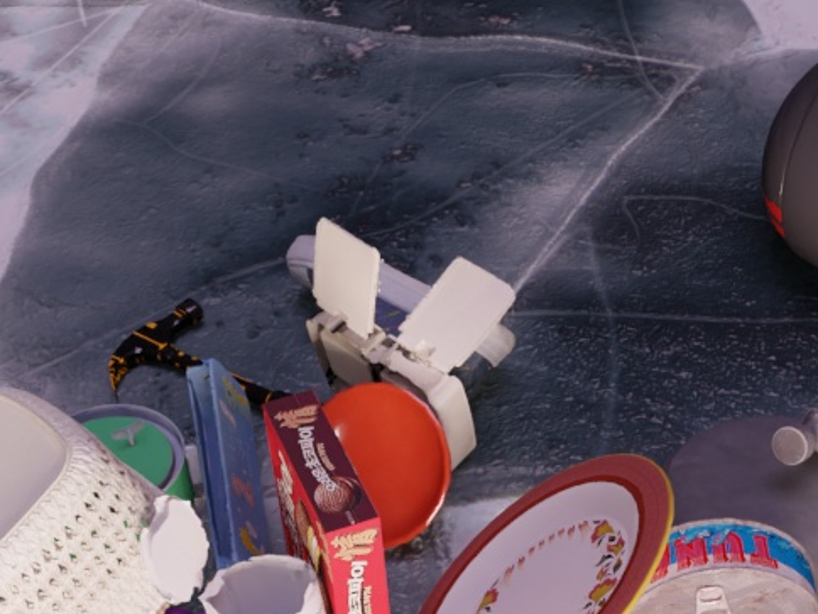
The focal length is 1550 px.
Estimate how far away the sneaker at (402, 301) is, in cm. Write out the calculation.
Edge pixels: (289, 246), (507, 356)
Real span across the line of sight ≈ 20.3 cm
Span in pixels = sqrt((507 - 289)^2 + (356 - 246)^2) = 244 px
Distance = focal length * real span / span in pixels = 1550 * 20.3 / 244 = 129.0 cm
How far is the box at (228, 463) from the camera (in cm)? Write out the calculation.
Edge pixels: (215, 357), (244, 560)
Real span across the line of sight ≈ 15.2 cm
Span in pixels = sqrt((244 - 215)^2 + (560 - 357)^2) = 205 px
Distance = focal length * real span / span in pixels = 1550 * 15.2 / 205 = 114.9 cm
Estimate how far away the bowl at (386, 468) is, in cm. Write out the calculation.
Edge pixels: (357, 384), (423, 533)
Real span across the line of sight ≈ 12.0 cm
Span in pixels = sqrt((423 - 357)^2 + (533 - 384)^2) = 163 px
Distance = focal length * real span / span in pixels = 1550 * 12.0 / 163 = 114.1 cm
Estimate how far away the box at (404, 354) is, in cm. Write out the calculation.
Edge pixels: (308, 267), (513, 345)
Real span across the line of sight ≈ 16.6 cm
Span in pixels = sqrt((513 - 308)^2 + (345 - 267)^2) = 219 px
Distance = focal length * real span / span in pixels = 1550 * 16.6 / 219 = 117.5 cm
